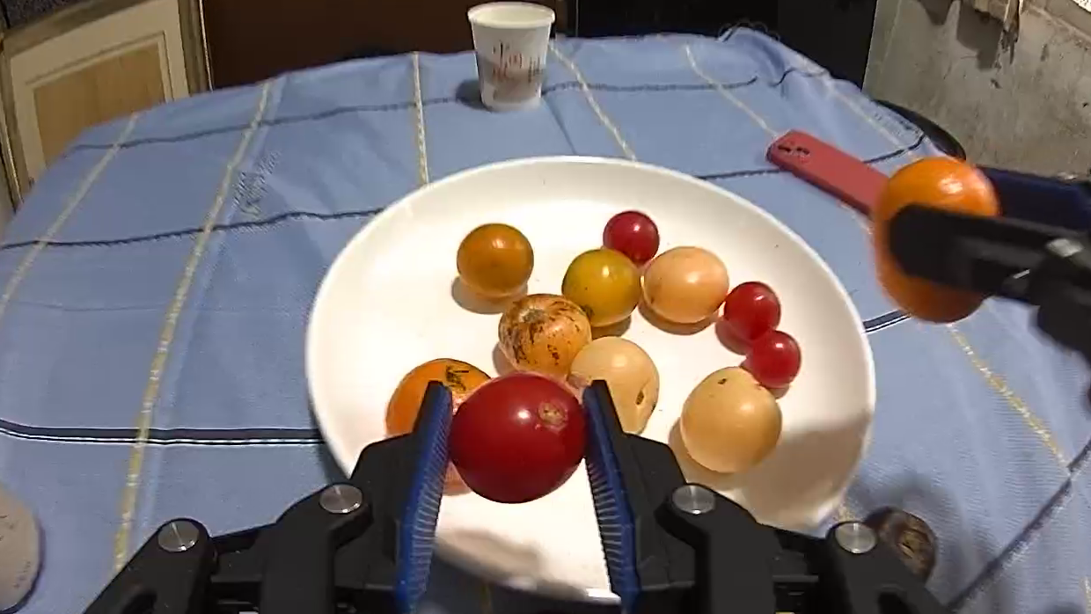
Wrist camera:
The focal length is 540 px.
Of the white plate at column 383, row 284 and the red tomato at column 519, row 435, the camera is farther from the white plate.
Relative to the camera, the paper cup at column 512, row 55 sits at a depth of 17 in.
